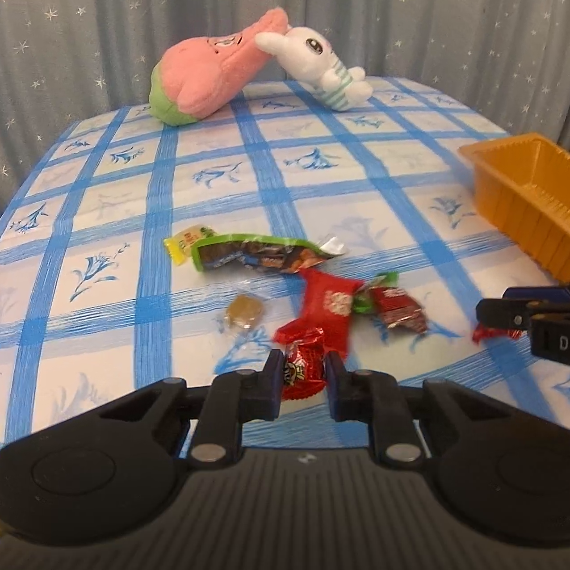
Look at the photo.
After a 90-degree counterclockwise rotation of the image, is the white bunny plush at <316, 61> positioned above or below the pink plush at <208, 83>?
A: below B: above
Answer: B
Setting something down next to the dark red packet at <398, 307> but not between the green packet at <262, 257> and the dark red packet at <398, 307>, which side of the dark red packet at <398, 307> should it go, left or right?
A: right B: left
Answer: A
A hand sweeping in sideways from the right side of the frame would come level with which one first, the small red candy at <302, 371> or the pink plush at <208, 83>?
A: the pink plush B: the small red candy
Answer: B
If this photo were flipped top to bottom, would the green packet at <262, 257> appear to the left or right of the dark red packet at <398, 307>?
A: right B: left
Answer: B
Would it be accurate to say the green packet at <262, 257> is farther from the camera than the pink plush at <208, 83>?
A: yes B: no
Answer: B
